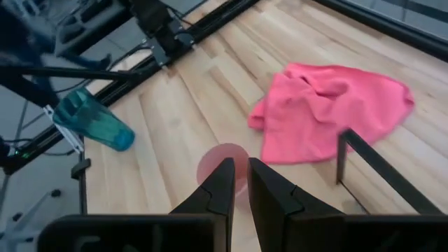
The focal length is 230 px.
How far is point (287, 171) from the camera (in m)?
0.38
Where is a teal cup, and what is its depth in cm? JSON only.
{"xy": [81, 115], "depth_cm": 45.5}
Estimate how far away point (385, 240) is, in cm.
3.5
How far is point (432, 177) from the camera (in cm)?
29.9
